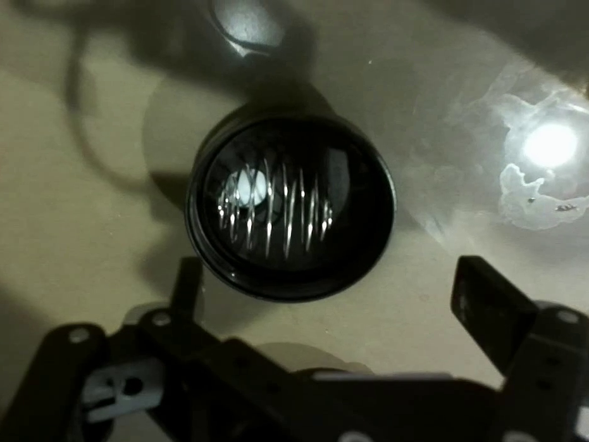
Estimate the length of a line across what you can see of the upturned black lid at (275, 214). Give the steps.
Actual span: about 9.4 cm
Edges: (215, 275), (359, 131)
Span in the image = sqrt((359 - 215)^2 + (275 - 131)^2) = 204 px
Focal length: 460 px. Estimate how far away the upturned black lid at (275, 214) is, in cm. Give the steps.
Depth = focal length * actual span / span in the image = 460 * 9.4 / 204 = 21.2 cm
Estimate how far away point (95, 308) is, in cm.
31.3
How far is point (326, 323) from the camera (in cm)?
30.0
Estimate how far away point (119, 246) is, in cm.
28.6
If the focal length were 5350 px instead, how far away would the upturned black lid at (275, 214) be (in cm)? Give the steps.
Depth = focal length * actual span / span in the image = 5350 * 9.4 / 204 = 246.5 cm
